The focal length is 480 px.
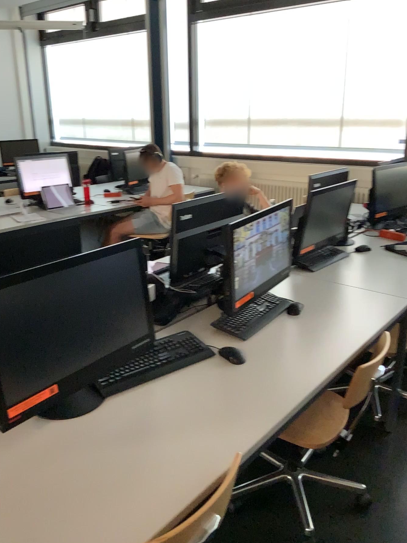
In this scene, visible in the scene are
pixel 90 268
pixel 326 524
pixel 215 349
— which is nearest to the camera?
pixel 90 268

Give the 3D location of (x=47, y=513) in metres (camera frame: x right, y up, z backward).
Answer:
(-0.35, -0.54, -1.09)

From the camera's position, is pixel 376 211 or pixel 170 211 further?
pixel 376 211

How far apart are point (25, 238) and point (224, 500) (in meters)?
1.09

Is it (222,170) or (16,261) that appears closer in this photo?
(16,261)

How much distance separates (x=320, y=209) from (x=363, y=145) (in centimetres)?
238

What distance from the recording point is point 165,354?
69.1 inches

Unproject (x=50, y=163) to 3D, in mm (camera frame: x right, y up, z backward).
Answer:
(-1530, 1073, -4808)

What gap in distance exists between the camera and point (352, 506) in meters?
2.04

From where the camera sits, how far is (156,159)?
15.3 feet

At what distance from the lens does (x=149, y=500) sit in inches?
44.3

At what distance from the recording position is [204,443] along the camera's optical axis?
132 cm

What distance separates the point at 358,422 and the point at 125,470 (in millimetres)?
1704

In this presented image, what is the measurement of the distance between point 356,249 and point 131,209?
2.46 metres

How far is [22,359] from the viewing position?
129cm

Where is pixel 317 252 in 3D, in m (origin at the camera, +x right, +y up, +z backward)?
(0.69, 0.11, -2.90)

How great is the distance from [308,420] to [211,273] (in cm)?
71

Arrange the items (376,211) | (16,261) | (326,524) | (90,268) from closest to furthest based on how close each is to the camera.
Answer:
(90,268)
(16,261)
(326,524)
(376,211)

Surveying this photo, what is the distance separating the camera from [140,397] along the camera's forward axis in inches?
60.1

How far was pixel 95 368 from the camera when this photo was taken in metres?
1.54

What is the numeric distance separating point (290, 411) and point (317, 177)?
1736mm

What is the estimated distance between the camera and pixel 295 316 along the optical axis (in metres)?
2.13

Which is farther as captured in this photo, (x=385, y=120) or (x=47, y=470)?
(x=385, y=120)
